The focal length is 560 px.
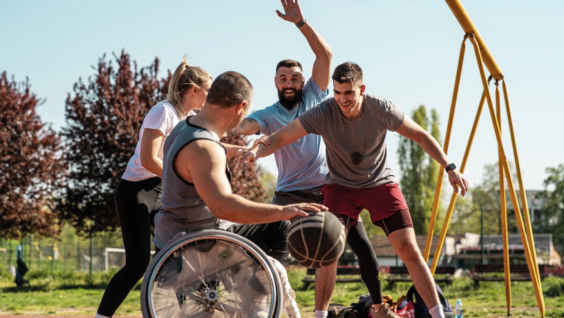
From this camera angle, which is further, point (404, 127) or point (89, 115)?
point (89, 115)

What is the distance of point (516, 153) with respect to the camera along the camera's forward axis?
7.57 m

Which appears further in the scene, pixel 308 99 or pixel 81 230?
pixel 81 230

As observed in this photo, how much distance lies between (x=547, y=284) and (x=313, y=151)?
32.7ft

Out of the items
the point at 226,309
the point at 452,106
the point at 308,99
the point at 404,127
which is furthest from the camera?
the point at 452,106

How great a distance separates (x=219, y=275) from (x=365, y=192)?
2087 mm

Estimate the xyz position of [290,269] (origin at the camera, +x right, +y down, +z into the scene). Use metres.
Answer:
(0.28, 3.51, 17.97)

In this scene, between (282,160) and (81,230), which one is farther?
(81,230)

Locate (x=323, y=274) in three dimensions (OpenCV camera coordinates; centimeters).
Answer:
(38, 107, 521)

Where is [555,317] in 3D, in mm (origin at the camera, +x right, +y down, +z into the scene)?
(3803, 2208, 7863)

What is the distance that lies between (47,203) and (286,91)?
55.1 ft

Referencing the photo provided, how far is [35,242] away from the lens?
24297 millimetres

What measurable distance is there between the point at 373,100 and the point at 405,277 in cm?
1104

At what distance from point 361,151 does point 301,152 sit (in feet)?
2.46

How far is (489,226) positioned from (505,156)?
14141mm

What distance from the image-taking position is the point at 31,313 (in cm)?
966

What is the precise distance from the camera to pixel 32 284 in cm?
1742

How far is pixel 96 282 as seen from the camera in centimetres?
1691

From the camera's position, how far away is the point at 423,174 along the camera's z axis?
160ft

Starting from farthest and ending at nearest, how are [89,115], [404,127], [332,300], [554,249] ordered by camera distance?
[554,249] → [89,115] → [332,300] → [404,127]

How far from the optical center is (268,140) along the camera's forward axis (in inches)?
181

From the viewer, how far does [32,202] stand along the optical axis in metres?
20.4

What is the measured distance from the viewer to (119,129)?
17.5m
